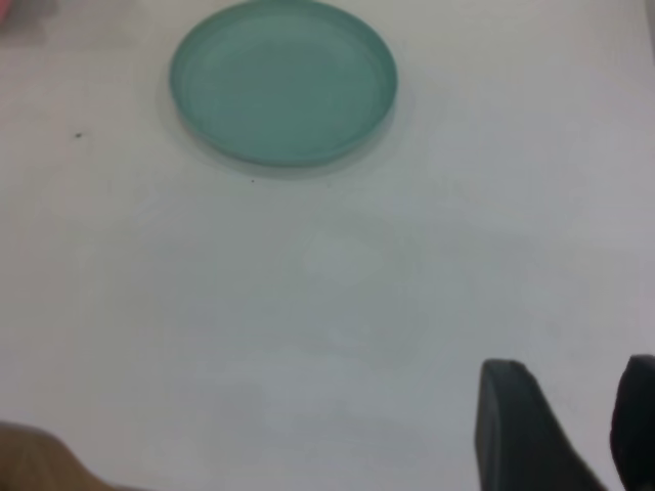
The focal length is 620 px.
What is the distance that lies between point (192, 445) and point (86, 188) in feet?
0.766

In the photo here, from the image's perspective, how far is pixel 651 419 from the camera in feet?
0.378

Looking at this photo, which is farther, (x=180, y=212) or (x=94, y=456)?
(x=180, y=212)

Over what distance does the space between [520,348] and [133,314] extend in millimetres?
285

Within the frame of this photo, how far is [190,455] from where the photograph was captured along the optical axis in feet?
1.346

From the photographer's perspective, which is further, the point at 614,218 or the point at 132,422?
the point at 614,218

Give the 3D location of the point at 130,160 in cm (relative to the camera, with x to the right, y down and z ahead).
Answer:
(-16.3, -7.7, 53.3)

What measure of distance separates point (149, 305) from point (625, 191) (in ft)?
1.332

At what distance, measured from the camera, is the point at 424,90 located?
591 mm

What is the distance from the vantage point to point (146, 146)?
1.776 ft

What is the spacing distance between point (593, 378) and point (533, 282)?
8.2cm

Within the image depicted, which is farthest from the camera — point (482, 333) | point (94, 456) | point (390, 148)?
point (390, 148)

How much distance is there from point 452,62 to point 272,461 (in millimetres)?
413

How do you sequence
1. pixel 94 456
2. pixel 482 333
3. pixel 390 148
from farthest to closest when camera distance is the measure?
1. pixel 390 148
2. pixel 482 333
3. pixel 94 456

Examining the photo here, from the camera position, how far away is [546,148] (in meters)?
0.561

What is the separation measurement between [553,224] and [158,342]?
0.329m

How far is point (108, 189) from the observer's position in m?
0.516

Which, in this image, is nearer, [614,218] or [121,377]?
[121,377]

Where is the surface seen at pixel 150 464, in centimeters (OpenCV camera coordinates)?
(-11.1, 13.9, 40.6)

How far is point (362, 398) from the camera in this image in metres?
0.435

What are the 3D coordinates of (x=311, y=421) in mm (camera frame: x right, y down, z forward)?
(-7, 117, 425)

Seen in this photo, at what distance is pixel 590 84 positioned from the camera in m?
0.605

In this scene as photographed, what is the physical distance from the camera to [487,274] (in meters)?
0.491
